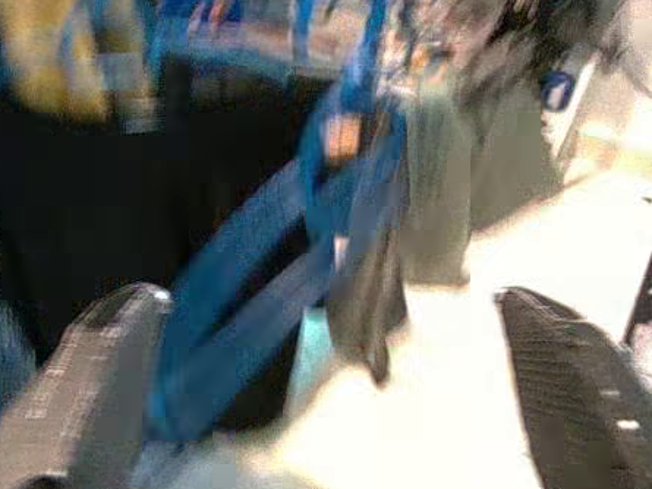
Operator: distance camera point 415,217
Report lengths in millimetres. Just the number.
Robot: 484
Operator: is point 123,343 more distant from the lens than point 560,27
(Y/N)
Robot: N
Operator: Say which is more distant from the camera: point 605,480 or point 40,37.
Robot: point 40,37
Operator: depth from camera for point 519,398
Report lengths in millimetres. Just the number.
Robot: 109
